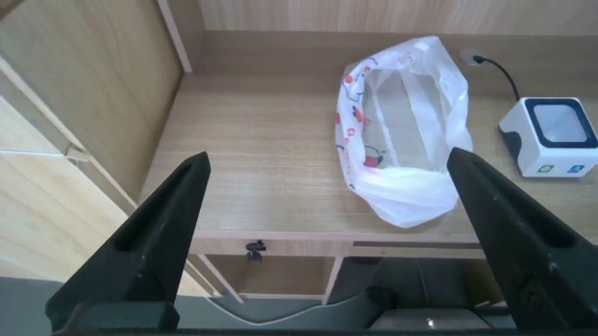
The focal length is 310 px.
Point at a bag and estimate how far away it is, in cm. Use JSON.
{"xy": [402, 106], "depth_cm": 55.3}
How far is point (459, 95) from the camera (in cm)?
51.6
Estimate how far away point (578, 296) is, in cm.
6.9
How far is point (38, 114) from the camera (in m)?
0.322
